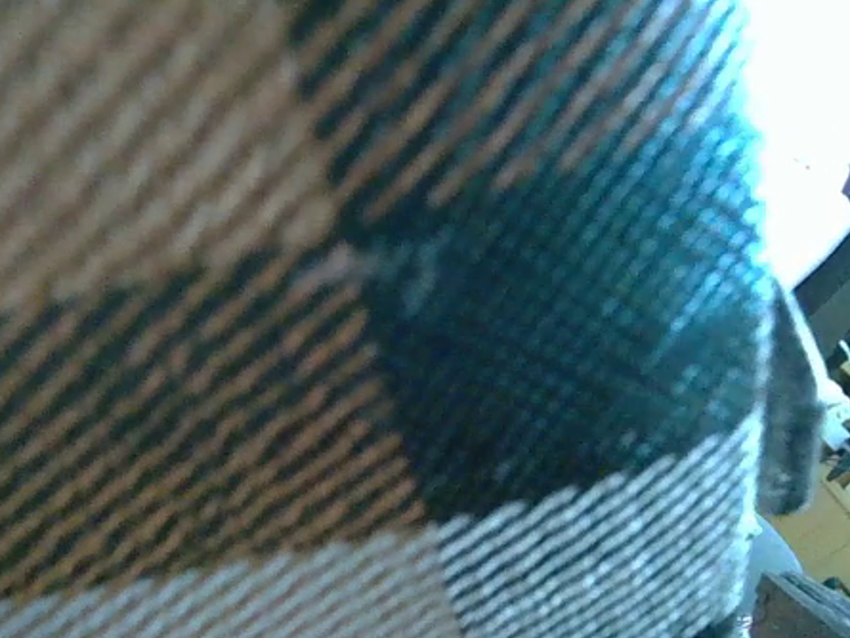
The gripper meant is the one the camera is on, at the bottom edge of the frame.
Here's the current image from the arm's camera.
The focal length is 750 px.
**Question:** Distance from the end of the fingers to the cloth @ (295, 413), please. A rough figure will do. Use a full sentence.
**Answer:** Right now, the cloth @ (295, 413) is 6 centimetres from the gripper tips.

